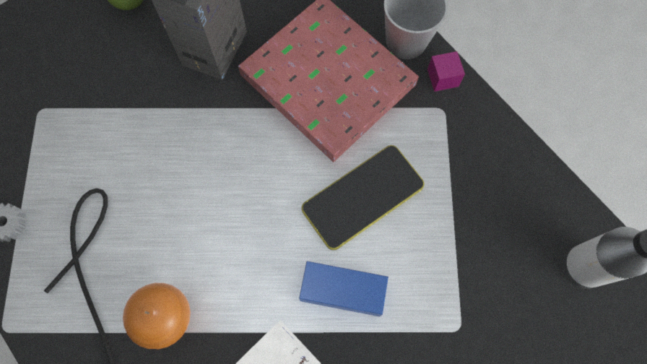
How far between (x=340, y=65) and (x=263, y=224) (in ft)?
0.818

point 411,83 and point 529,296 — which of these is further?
point 411,83

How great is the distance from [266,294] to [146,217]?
0.632 feet

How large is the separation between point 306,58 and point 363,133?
13.5 cm

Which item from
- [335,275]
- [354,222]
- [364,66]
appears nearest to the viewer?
[335,275]

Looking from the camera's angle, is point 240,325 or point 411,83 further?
point 411,83

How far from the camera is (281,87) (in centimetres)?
77.8

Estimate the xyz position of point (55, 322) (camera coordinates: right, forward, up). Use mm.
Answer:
(-340, 707, -179)

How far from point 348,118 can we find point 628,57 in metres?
1.326

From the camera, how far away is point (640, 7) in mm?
1751

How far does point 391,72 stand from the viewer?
786 mm

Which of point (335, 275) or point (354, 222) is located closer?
point (335, 275)

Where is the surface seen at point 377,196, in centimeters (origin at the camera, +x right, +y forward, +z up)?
(7.3, 75.1, -1.9)

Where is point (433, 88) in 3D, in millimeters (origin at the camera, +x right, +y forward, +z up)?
(160, 808, 136)

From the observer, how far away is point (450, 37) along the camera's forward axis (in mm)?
1715

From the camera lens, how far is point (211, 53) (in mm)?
741

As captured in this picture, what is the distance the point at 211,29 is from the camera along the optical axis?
2.325 feet

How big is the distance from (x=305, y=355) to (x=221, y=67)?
41.0cm

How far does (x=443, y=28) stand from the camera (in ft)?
5.659

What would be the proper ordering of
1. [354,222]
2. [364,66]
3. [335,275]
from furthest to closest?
1. [364,66]
2. [354,222]
3. [335,275]

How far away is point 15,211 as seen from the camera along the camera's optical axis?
2.408 ft

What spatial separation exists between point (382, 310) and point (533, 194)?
0.271 m

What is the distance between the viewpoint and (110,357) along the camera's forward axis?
2.261 ft
